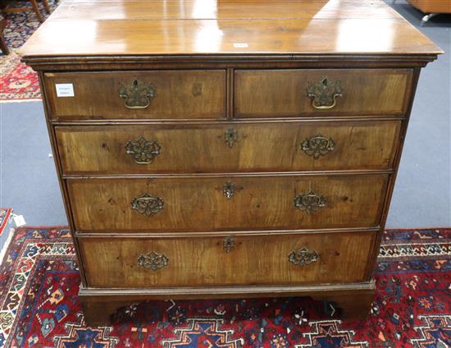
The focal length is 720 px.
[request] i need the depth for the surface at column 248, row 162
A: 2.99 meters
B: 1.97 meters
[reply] B
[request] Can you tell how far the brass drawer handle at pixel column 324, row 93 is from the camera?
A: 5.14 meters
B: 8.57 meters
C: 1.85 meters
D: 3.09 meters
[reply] C
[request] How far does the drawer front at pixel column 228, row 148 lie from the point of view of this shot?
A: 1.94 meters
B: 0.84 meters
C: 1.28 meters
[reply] A
